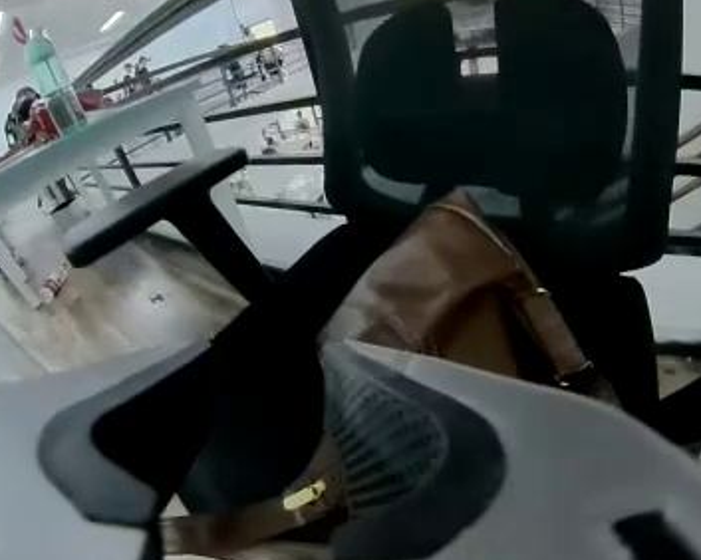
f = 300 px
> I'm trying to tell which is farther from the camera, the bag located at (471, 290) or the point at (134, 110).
The point at (134, 110), by depth.
